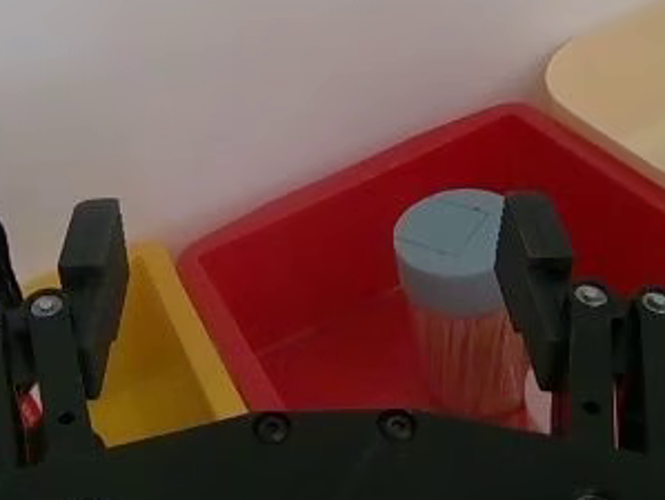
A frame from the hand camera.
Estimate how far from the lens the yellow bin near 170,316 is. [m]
~0.354 metres
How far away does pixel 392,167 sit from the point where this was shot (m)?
~0.412 metres
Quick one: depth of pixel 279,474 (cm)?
~11.5 centimetres
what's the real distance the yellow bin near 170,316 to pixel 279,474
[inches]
~9.7 inches
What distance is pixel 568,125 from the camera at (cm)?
~40.4 centimetres
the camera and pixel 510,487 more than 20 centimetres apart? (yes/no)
no
